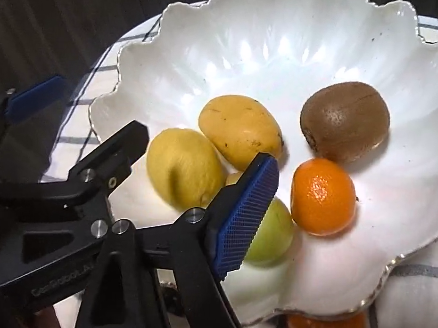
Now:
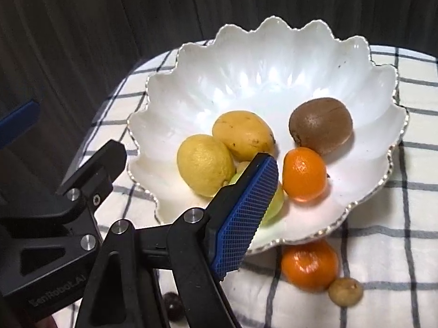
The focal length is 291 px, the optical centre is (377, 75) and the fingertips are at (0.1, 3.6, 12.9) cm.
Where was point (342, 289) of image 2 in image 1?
out of view
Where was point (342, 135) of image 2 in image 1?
[374, 135]
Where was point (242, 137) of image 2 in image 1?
[238, 135]
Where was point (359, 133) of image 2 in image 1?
[398, 133]
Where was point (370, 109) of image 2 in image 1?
[416, 102]
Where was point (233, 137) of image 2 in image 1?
[225, 135]
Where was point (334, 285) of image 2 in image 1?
out of view
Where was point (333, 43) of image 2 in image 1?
[366, 8]
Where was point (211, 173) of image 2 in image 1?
[185, 184]
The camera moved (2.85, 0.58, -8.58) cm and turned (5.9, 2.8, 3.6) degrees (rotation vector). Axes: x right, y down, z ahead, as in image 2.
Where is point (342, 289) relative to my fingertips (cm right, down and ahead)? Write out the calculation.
Match in image 1: out of view, so can't triangulate
Estimated depth ≈ 17.7 cm
Right of the camera ≈ -2.7 cm
Down from the camera ≈ 16.5 cm
From the fingertips = (right, down, depth) - fingertips = (-2.7, 16.5, 17.7) - (0.1, 3.6, 12.9) = (-2.8, 12.9, 4.8) cm
Between the fingers? no
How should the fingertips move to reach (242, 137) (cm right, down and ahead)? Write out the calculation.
Match in image 1: (238, 135)
Lens distortion: large, but it has little effect on this depth
Without the rotation = (238, 135) rotated by (-5.9, -2.8, -3.6) degrees = (221, 179)
Shift in y = 179 - 137 = 42 px
Pixels from centre = 179 - 75 = 104 px
Depth = (focal length × move down - pixels from centre × move ahead) / shift = (291 × 0.58 - 104 × (-8.58)) / 42 = (168.78 - (-892.32)) / 42 = 1061.1 / 42 = 25.3 cm
Right of the camera ≈ -13.0 cm
Down from the camera ≈ 6.0 cm
From the fingertips = (right, down, depth) - fingertips = (-13.0, 6.0, 25.3) - (0.1, 3.6, 12.9) = (-13.1, 2.4, 12.4) cm
Between the fingers? no
